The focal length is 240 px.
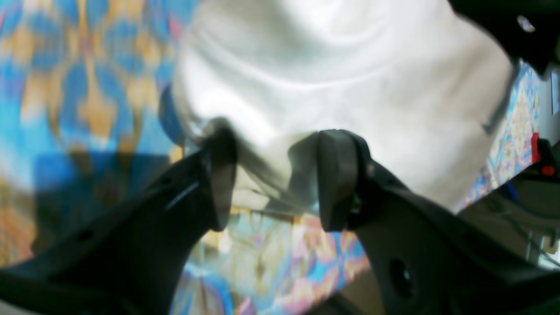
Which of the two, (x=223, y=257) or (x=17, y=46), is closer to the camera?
(x=17, y=46)

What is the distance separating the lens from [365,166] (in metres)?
0.082

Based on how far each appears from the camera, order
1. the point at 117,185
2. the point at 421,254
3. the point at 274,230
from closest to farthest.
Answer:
the point at 421,254 < the point at 117,185 < the point at 274,230

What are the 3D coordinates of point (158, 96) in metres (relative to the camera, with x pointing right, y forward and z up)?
(-0.051, 0.096, 0.026)

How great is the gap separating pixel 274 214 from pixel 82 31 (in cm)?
11.1

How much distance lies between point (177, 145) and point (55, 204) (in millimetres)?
45

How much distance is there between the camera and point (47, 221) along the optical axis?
8.2cm

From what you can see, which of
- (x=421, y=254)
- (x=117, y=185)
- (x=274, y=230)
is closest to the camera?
(x=421, y=254)

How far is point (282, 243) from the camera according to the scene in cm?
13.7

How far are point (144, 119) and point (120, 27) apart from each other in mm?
34

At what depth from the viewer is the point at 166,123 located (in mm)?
99

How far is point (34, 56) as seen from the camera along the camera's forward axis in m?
0.075

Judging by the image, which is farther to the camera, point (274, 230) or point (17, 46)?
point (274, 230)

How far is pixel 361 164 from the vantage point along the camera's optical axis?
0.083 m

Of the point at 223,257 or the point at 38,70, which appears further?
the point at 223,257

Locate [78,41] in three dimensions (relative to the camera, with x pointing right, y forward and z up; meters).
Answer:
(-0.071, 0.080, 0.041)

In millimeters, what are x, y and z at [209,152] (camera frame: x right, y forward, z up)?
(-27, 85, 3)

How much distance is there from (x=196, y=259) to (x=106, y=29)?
101mm

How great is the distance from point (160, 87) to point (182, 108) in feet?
0.036

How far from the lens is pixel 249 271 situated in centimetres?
12.8

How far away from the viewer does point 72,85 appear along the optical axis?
0.081 metres

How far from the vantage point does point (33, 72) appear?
2.97 inches
